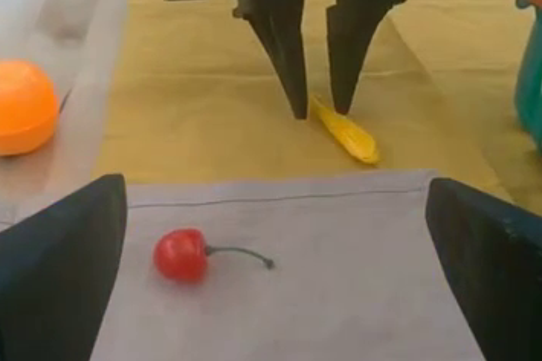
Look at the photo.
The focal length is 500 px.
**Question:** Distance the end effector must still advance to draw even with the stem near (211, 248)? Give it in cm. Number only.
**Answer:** 10.5

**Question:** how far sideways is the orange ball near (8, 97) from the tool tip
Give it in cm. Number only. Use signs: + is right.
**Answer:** -13.4

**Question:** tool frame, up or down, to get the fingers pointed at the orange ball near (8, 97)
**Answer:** down

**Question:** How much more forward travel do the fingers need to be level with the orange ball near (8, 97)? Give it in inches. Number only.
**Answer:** 6.4

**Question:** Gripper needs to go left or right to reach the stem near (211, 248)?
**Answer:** left

